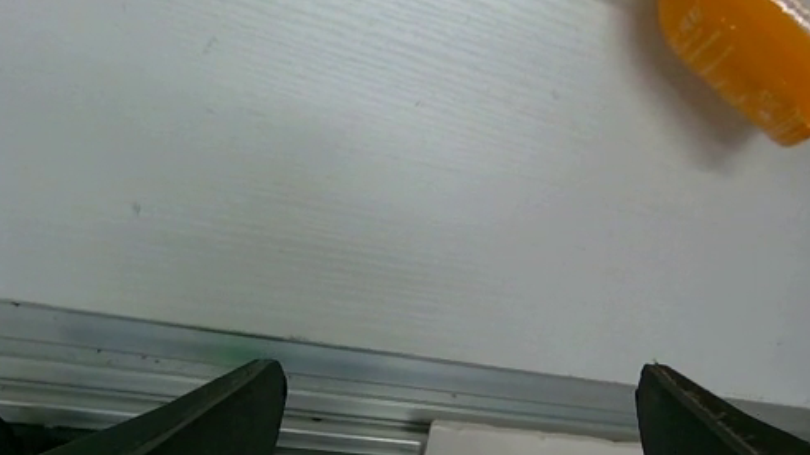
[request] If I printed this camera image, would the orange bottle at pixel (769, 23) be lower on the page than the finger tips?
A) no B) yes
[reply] A) no
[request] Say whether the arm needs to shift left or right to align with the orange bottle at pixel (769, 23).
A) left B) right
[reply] B) right
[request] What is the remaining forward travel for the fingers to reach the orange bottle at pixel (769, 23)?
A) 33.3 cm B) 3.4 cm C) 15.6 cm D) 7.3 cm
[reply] C) 15.6 cm
